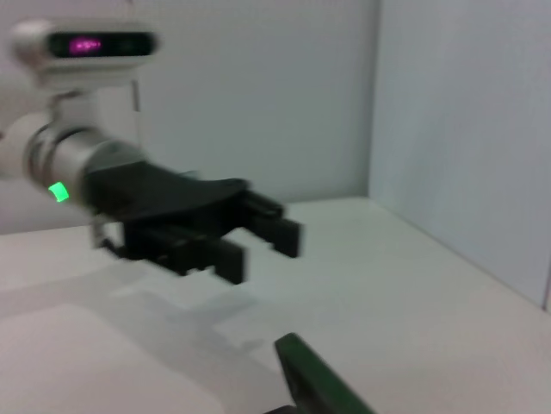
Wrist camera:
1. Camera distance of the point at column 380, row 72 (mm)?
~853 millimeters
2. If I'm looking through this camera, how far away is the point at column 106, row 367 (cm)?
~45.4 centimeters
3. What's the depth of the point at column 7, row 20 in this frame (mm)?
~663 millimeters
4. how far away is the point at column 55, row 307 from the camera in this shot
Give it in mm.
~548 millimeters
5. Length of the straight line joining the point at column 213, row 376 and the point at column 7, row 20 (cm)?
~52.3 centimeters
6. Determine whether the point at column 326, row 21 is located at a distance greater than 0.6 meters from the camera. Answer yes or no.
Yes
